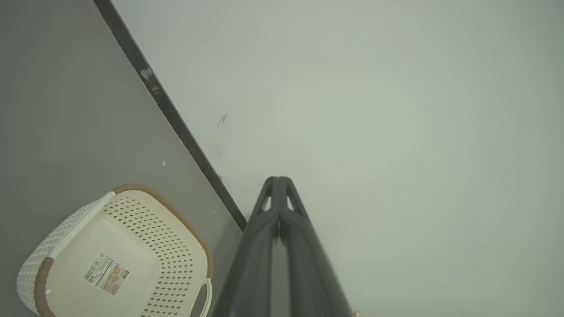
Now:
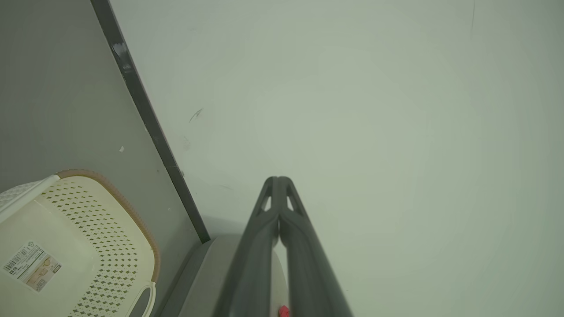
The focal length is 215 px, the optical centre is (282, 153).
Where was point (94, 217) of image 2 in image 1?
[150, 226]
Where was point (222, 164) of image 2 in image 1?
[255, 163]
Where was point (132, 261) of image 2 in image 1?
[188, 262]
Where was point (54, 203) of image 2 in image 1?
[115, 218]
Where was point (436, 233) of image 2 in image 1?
[489, 202]
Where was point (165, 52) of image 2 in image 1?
[185, 68]
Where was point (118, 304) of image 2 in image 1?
[181, 301]
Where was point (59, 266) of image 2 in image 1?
[127, 272]
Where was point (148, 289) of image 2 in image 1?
[205, 285]
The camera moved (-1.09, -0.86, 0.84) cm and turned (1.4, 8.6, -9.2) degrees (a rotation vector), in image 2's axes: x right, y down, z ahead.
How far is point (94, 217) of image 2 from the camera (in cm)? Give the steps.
Same point in image 1: (150, 226)
Lens distortion: too large to triangulate
Depth ≈ 38.5 cm
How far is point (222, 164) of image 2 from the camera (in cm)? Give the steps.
Same point in image 1: (255, 163)
Lens distortion: small
With the camera's turn undone = (255, 163) rotated by (-1.4, -8.6, 9.2) degrees = (220, 161)
Disparity in y = 161 − 164 = -3 px, too small to triangulate
Depth ≈ 66.3 cm
